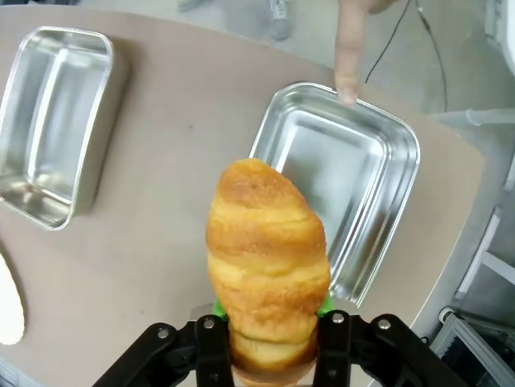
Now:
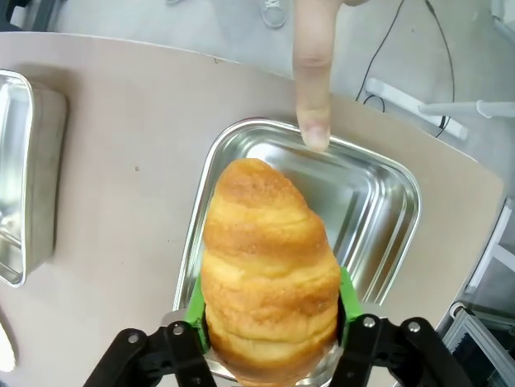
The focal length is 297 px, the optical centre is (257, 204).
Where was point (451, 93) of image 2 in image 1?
[443, 106]
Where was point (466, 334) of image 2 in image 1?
[456, 338]
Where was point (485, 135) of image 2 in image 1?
[475, 146]
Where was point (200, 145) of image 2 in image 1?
[248, 109]
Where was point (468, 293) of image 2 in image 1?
[457, 298]
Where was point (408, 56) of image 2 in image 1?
[404, 70]
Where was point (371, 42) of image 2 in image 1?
[370, 56]
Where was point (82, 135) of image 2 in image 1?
[141, 96]
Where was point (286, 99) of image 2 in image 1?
[318, 78]
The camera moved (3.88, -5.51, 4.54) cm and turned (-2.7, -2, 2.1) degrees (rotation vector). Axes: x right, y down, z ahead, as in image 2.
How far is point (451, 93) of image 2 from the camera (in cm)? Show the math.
Match in image 1: (443, 106)
Lens distortion: too large to triangulate
Depth by eye ≈ 97.5 cm
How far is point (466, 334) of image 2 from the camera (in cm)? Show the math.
Match in image 1: (456, 338)
Lens distortion: too large to triangulate
Depth by eye ≈ 102.5 cm
